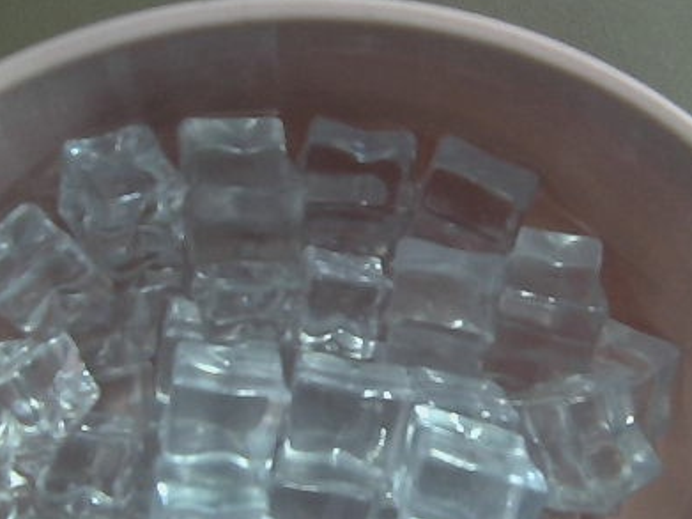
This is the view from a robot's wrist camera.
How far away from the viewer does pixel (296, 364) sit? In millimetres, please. 169 millimeters
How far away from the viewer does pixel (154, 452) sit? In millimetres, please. 171 millimeters
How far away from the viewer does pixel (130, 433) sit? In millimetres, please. 172 millimeters
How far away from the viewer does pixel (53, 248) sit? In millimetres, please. 162 millimeters
